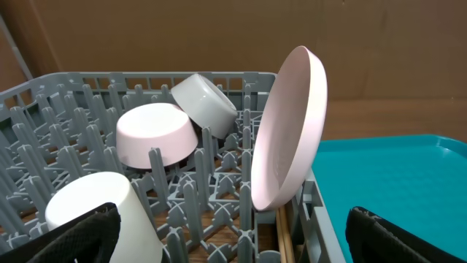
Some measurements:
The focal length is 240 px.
How far do I need to slide sideways to line up with the teal tray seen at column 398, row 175?
Compared with the fingertips, the teal tray sits off to the side by 248 mm right.
From the tips of the fingers, how far forward along the approach axis is the teal tray?
The forward distance from the fingertips along the tool axis to the teal tray is 220 mm.
